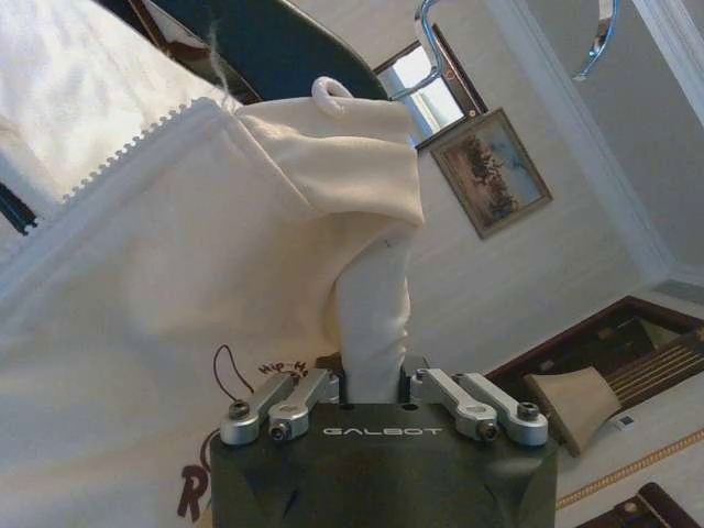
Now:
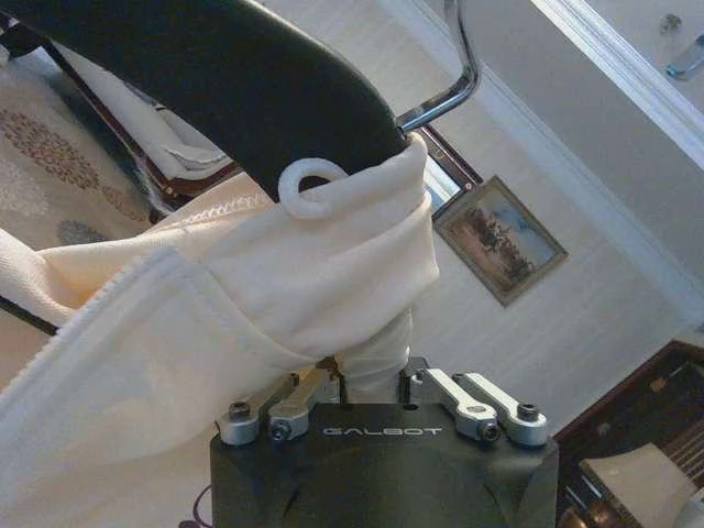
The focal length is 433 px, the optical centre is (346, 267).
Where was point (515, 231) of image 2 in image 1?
[507, 168]
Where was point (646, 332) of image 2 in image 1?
[606, 285]
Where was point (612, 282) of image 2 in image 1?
[587, 233]
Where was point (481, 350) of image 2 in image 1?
[451, 278]
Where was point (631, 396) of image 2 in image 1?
[580, 340]
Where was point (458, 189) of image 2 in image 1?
[461, 115]
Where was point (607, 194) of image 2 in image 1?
[603, 146]
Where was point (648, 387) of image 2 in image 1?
[595, 335]
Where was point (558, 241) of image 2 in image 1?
[546, 185]
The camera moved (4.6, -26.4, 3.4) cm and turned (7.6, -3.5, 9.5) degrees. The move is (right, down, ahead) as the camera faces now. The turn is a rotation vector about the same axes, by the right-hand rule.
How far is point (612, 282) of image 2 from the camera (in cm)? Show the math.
Match in image 1: (587, 233)
Lens distortion: small
Without the rotation = (587, 233) rotated by (-7.6, 3.5, -9.5) degrees = (616, 247)
Shift in y = 247 - 282 = -35 px
Pixels from centre = 247 - 267 = -20 px
Depth = (focal length · move down - pixels from centre · move ahead) / shift = (433 · (-26.4) - (-20) · 3.4) / (-35) = (-11431.2 - (-68)) / (-35) = -11363.2 / (-35) = 324.7 cm
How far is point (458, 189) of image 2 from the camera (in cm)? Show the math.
Match in image 1: (461, 115)
Lens distortion: small
Without the rotation = (461, 115) rotated by (-7.6, 3.5, -9.5) degrees = (463, 156)
Shift in y = 156 - 189 = -33 px
Pixels from centre = 156 - 267 = -111 px
Depth = (focal length · move down - pixels from centre · move ahead) / shift = (433 · (-26.4) - (-111) · 3.4) / (-33) = (-11431.2 - (-377.4)) / (-33) = -11053.8 / (-33) = 335.0 cm
